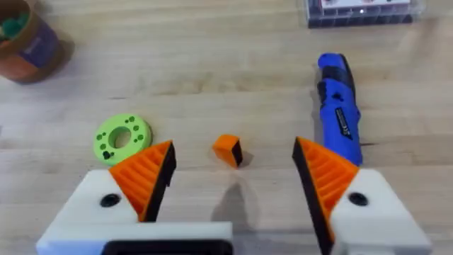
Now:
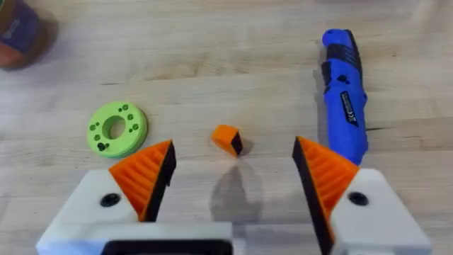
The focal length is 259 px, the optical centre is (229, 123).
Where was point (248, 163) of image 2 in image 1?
[248, 174]
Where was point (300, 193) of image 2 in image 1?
[299, 201]
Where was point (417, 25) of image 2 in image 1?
[403, 52]
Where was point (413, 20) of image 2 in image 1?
[399, 48]
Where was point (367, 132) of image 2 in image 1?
[362, 147]
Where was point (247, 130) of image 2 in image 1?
[247, 143]
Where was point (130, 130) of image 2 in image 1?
[135, 140]
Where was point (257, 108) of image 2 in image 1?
[257, 123]
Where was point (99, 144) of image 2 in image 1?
[104, 153]
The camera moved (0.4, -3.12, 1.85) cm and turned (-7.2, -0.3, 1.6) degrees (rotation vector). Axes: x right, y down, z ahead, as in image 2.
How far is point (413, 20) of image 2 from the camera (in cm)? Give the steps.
Same point in image 1: (399, 48)
Lens distortion: small
Corrected for the turn = (399, 48) rotated by (7.2, 0.3, -1.6) degrees = (406, 6)
Parallax in y = 6 - 20 = -14 px
Pixels from centre = 6 - 123 = -117 px
Depth = (focal length × move down - pixels from centre × move ahead) / parallax = (259 × (-3.12) - (-117) × 1.85) / (-14) = (-808.08 - (-216.45)) / (-14) = -591.63 / (-14) = 42.3 cm
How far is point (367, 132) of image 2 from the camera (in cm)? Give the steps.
Same point in image 1: (362, 147)
Lens distortion: small
Corrected for the turn = (362, 147) rotated by (7.2, 0.3, -1.6) degrees = (364, 111)
Parallax in y = 111 - 132 = -21 px
Pixels from centre = 111 - 123 = -12 px
Depth = (focal length × move down - pixels from centre × move ahead) / parallax = (259 × (-3.12) - (-12) × 1.85) / (-21) = (-808.08 - (-22.2)) / (-21) = -785.88 / (-21) = 37.4 cm
